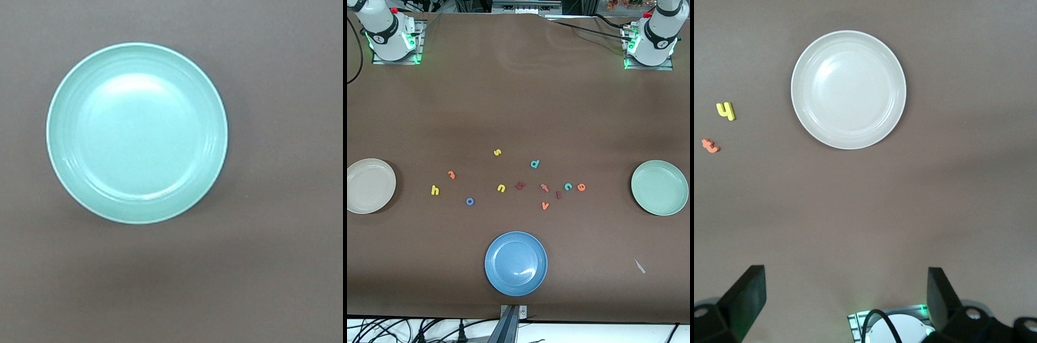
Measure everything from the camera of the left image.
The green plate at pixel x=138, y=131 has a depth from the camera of 547 millimeters.
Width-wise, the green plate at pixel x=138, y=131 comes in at 198 millimeters.
